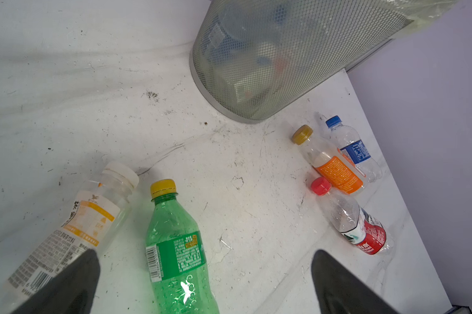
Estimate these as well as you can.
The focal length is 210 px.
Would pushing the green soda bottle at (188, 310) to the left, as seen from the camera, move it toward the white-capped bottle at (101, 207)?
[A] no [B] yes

B

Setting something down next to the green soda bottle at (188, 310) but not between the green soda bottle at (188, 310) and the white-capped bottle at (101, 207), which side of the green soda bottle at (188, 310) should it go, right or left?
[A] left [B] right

B

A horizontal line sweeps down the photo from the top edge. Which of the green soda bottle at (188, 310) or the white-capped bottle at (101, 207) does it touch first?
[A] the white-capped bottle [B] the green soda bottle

A

